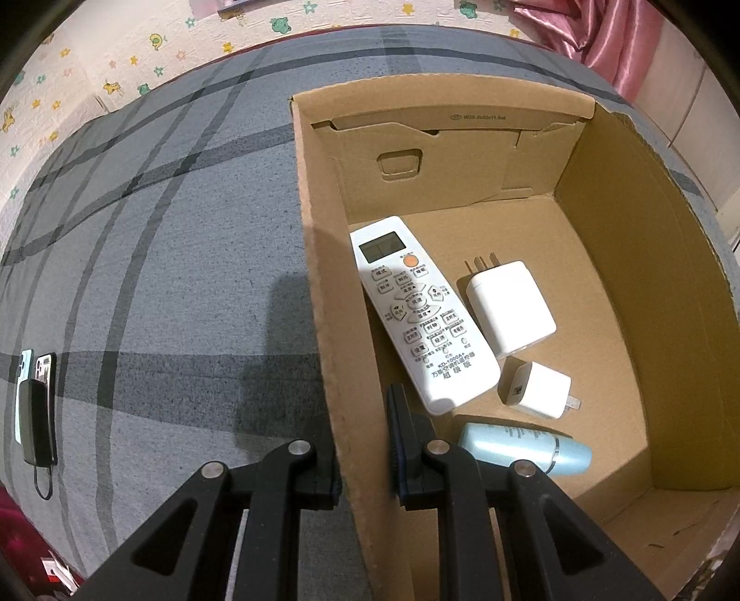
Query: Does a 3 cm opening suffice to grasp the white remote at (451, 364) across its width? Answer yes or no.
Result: No
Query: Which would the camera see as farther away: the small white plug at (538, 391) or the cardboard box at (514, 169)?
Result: The cardboard box
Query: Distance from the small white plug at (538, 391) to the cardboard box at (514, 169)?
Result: Approx. 16.5 cm
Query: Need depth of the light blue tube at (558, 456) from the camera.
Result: Approx. 11.7 cm
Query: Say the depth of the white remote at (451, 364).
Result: Approx. 14.6 cm
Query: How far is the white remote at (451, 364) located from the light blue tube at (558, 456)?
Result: Approx. 8.5 cm
